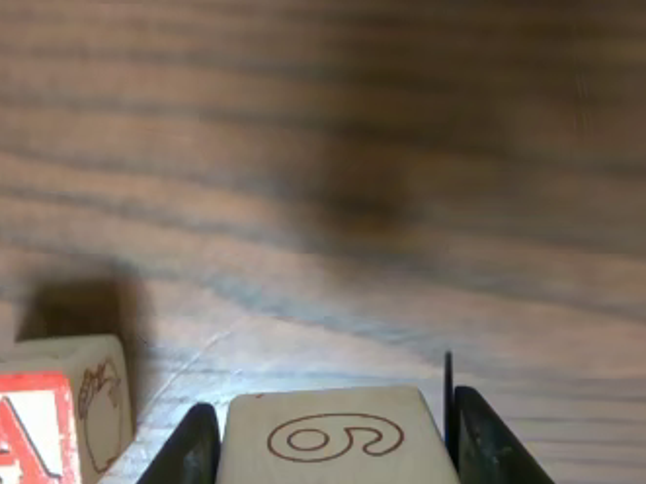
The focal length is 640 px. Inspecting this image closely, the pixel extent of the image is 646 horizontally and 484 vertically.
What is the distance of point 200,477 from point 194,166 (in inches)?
3.61

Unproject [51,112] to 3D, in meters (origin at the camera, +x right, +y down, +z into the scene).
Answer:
(-0.068, -0.032, 0.156)

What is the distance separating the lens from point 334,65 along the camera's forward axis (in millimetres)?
151

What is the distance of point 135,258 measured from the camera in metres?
0.158

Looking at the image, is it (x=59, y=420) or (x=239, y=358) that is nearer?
(x=59, y=420)

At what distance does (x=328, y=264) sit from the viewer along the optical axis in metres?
0.156

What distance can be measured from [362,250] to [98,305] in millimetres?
68

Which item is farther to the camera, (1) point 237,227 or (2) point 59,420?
(1) point 237,227

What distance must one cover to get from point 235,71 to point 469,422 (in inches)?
4.05

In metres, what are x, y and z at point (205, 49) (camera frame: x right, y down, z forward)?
(-0.028, -0.047, 0.152)

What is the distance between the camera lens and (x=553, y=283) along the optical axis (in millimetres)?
153

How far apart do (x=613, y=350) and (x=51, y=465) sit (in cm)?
13.0

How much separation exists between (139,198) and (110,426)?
0.055 metres

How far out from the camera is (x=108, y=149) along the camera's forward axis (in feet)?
0.512

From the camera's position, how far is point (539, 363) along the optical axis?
0.155 m

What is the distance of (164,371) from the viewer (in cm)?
16.1

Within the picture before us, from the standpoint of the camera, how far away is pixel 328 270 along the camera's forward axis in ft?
0.511

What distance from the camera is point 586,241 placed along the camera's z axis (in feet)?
0.496

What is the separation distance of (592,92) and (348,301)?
7.6 cm

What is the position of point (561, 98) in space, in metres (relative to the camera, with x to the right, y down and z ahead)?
(0.056, -0.034, 0.148)
